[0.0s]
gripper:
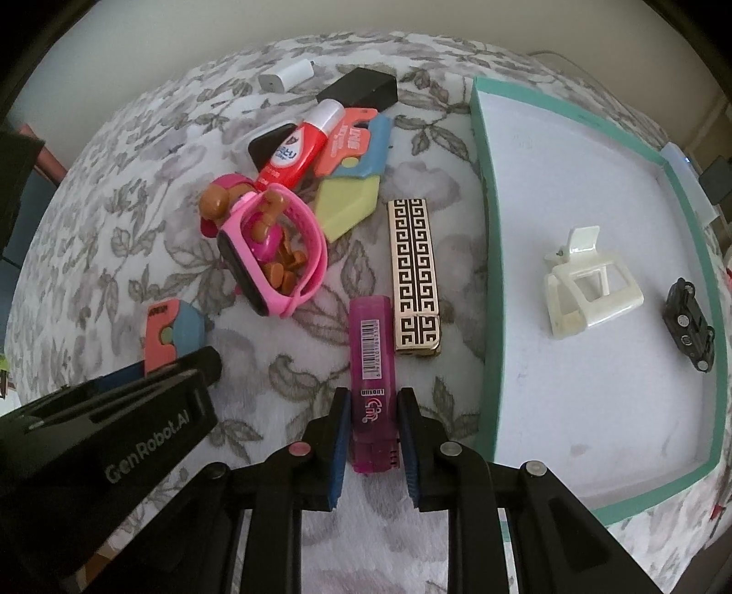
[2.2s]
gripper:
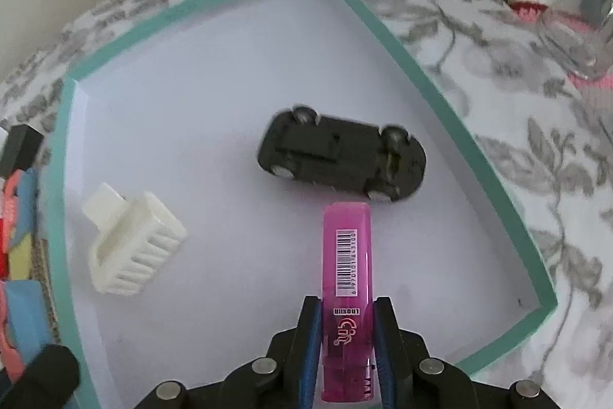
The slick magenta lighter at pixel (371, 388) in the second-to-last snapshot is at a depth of 117 millimetres.
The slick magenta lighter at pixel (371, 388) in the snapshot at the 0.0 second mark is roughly 19 millimetres across.
